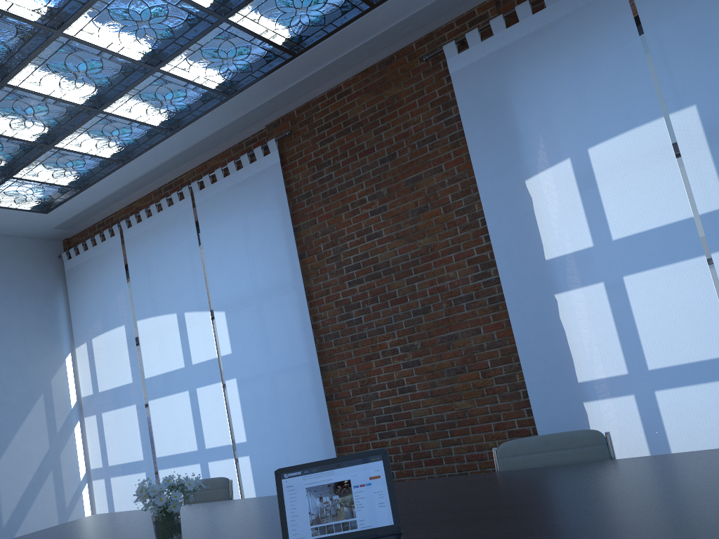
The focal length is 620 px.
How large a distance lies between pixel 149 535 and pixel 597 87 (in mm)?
3868

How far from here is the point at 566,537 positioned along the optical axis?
5.31 feet

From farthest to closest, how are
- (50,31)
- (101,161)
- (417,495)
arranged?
1. (101,161)
2. (50,31)
3. (417,495)

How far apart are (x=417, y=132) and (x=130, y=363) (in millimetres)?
4236

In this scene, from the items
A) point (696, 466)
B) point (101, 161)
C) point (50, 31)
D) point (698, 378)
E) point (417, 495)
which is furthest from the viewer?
point (101, 161)

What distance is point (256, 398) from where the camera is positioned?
594 centimetres

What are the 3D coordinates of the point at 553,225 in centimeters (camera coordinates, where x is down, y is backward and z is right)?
(-48, -434, 135)

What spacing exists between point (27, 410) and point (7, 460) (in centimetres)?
58

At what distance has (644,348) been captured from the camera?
3994mm

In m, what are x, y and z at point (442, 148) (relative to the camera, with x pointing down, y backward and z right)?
(-1.16, -4.94, 0.65)

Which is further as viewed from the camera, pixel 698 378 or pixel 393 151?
pixel 393 151

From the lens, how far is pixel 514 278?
4.50 m

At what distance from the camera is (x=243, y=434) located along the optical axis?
238 inches

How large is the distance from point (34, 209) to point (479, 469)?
5547 millimetres

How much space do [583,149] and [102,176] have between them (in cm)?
474

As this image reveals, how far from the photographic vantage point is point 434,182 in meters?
4.97

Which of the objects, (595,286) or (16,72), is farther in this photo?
(16,72)

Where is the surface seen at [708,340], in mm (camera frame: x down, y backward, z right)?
(278, -3787, 2126)

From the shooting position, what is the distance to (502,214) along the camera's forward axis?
180 inches

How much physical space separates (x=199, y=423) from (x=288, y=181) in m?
2.64

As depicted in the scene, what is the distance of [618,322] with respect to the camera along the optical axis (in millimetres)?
4087

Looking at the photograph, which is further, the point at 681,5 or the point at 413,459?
the point at 413,459

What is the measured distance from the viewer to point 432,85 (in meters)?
4.99
